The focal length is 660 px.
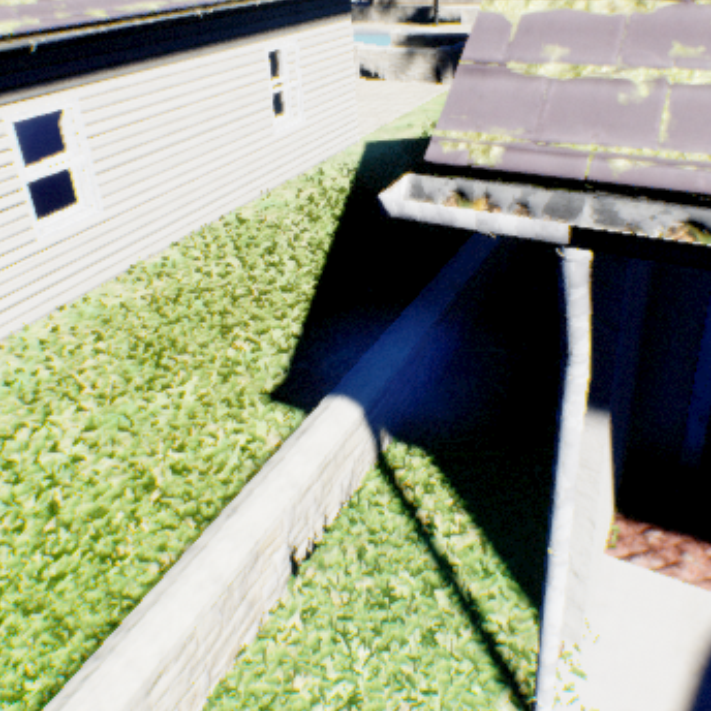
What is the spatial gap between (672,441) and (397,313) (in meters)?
3.45

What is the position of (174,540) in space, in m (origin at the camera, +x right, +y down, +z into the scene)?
(-1.41, 1.38, 5.60)

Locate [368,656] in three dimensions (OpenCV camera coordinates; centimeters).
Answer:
(10, 186, 467)

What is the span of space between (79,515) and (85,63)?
18.2 ft

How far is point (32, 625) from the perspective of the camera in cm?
506

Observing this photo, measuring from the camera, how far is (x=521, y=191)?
240 cm

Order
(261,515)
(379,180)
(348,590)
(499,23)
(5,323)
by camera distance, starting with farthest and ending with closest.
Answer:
(379,180) > (5,323) > (348,590) > (261,515) > (499,23)

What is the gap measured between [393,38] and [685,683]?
2218 centimetres

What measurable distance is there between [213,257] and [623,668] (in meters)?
7.29

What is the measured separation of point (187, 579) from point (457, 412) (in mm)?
3140

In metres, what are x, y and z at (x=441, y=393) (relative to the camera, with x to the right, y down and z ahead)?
(0.88, 0.33, 6.87)

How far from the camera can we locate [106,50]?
26.8 ft

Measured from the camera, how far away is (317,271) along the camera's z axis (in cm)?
915

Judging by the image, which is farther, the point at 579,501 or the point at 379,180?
the point at 379,180

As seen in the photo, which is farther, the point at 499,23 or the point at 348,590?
the point at 348,590

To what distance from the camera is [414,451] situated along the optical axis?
6.14 metres

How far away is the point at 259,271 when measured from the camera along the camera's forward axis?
30.7 ft

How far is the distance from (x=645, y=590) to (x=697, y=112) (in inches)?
150

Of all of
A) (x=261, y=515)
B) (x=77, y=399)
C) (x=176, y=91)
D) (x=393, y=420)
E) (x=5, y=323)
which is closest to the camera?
(x=261, y=515)

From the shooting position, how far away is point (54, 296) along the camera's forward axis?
28.4 feet

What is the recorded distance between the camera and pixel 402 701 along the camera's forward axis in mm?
4484

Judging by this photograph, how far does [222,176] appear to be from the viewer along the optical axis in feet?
35.4

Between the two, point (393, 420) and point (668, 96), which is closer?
point (668, 96)
